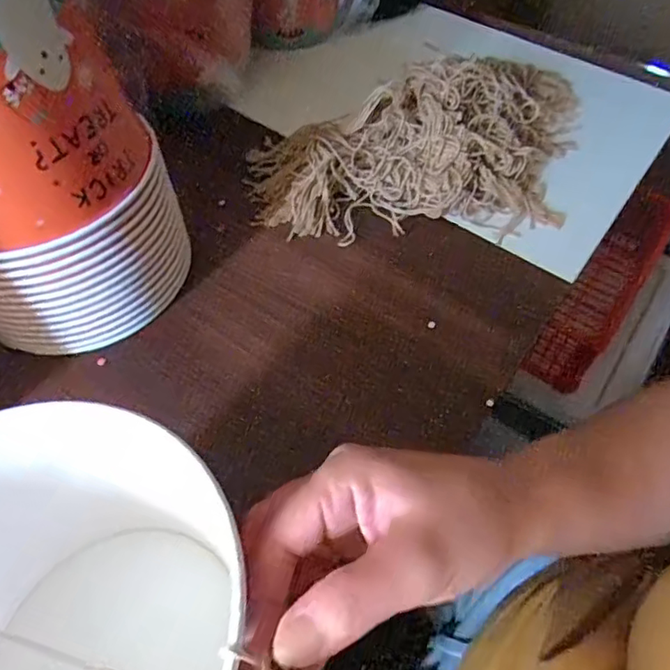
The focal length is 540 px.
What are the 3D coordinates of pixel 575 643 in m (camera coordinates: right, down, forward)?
(0.142, 0.180, 0.323)

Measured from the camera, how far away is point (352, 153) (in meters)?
0.50

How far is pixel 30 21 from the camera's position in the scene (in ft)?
0.86

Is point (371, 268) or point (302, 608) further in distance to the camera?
point (371, 268)

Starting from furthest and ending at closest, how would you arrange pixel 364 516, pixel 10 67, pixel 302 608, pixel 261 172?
pixel 261 172 → pixel 10 67 → pixel 364 516 → pixel 302 608

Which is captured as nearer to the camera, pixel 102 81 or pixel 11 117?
pixel 11 117

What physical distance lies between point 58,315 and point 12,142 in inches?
5.68

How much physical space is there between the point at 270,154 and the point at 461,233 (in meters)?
0.20

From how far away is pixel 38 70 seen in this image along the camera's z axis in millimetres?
272

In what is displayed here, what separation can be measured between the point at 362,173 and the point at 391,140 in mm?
48

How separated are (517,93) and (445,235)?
0.19 m

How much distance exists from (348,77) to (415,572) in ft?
2.13

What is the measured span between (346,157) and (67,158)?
258mm

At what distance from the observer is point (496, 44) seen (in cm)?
72.6

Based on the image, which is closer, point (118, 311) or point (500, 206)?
point (118, 311)

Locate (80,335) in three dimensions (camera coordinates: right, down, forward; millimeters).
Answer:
(-184, -1, 410)

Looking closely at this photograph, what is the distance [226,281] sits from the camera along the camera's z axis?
449 millimetres

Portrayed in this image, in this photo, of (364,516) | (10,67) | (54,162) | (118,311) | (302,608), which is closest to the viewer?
(302,608)

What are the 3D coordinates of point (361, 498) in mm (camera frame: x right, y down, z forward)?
(11, 63, 216)

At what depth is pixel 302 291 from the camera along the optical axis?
45.0 centimetres

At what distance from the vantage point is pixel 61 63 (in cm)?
28.2

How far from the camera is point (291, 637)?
0.623 feet

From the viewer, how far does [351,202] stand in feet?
1.63
